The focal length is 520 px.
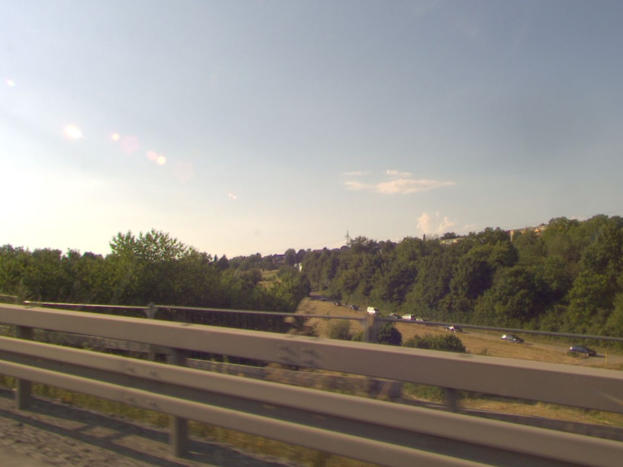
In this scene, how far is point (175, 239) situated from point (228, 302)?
320 inches

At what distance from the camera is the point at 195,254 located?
48.9 m

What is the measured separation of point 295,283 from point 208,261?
8965mm

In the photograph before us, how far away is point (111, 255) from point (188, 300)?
8413mm

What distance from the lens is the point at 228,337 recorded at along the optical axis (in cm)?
4123

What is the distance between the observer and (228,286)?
4502 cm

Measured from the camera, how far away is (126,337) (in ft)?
122

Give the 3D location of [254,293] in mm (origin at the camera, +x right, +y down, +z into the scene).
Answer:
(-5005, 5015, 44728)

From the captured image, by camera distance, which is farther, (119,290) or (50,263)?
(119,290)

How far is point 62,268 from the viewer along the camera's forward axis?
36.0m

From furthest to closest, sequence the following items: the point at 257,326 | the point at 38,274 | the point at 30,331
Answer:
the point at 257,326 → the point at 38,274 → the point at 30,331

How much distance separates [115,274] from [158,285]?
16.5ft

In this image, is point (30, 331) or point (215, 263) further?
point (215, 263)

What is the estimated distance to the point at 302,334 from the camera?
42.5 metres

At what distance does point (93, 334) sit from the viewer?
36535mm

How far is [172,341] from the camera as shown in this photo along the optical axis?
39.3 m

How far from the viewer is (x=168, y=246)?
45952 mm

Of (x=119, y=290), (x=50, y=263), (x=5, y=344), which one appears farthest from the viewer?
(x=119, y=290)

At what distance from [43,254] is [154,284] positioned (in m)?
8.13

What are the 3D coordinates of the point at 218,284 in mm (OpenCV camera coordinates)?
(-8519, 4485, 47210)

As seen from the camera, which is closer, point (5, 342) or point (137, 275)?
point (5, 342)

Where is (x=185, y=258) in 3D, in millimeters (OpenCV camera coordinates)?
(-11498, 2169, 46920)

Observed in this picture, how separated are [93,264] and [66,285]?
4618mm
